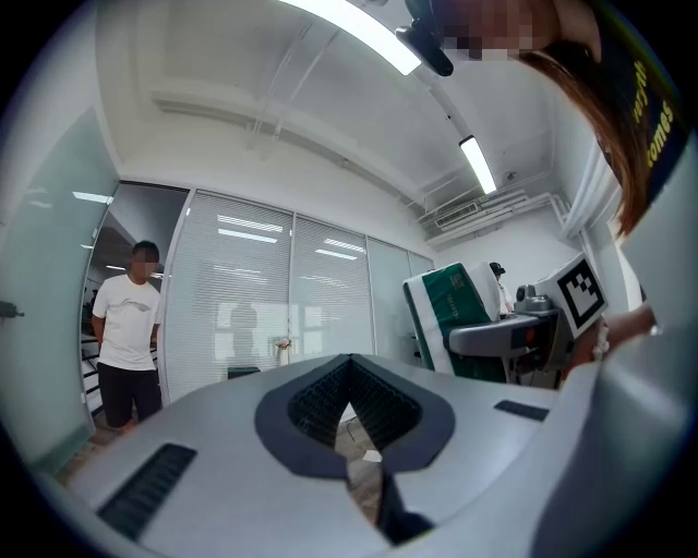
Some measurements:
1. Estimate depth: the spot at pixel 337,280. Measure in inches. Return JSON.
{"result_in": 73.2}
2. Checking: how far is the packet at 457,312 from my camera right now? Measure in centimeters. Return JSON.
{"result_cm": 14.4}
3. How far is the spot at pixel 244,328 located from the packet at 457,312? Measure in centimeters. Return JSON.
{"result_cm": 148.6}
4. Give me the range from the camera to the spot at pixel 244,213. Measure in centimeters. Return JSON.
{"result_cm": 138.1}
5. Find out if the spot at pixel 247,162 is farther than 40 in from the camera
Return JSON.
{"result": true}
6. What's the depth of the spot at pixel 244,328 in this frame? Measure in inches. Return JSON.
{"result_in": 47.0}
